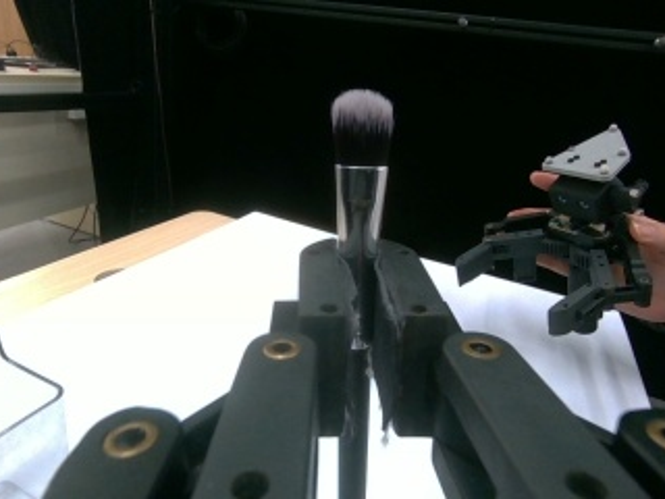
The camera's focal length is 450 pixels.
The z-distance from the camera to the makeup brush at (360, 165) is 9 centimeters.
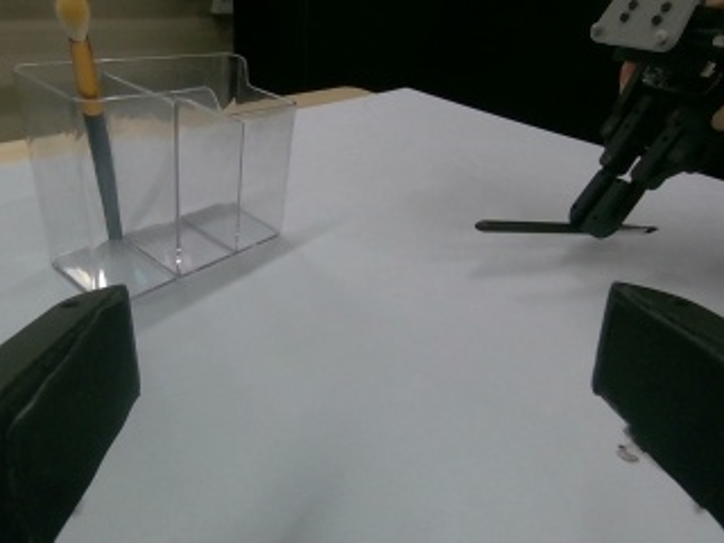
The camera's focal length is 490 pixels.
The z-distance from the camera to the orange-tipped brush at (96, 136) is 18 centimeters.
